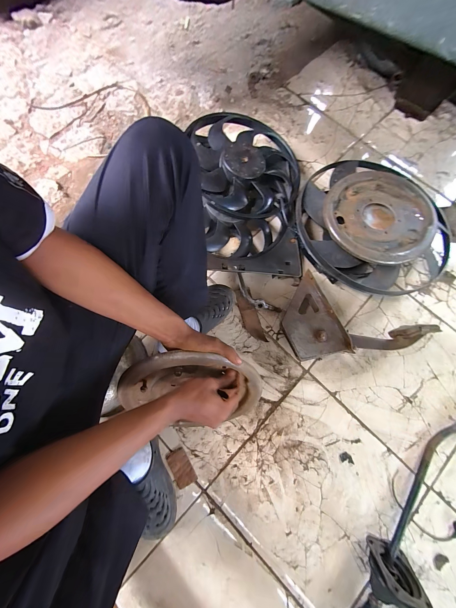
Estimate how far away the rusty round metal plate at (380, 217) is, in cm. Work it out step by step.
Edges: (322, 217), (437, 217)
True size ≈ 33.3 cm
Size in pixels = 437 - 322 = 115 px
Focal length ≈ 220 px
Distance from the camera = focal length · true size / size in pixels = 220 · 33.3 / 115 = 63.7 cm
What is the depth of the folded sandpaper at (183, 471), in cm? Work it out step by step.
Edges: (171, 450), (188, 486)
True size ≈ 9.9 cm
Size in pixels = √((188 - 171)² + (486 - 450)²) = 40 px
Distance from the camera = focal length · true size / size in pixels = 220 · 9.9 / 40 = 54.5 cm
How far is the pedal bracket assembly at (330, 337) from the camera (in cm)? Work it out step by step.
Edges: (304, 274), (440, 331)
True size ≈ 40.7 cm
Size in pixels = √((440 - 304)² + (331 - 274)²) = 147 px
Distance from the camera = focal length · true size / size in pixels = 220 · 40.7 / 147 = 60.9 cm
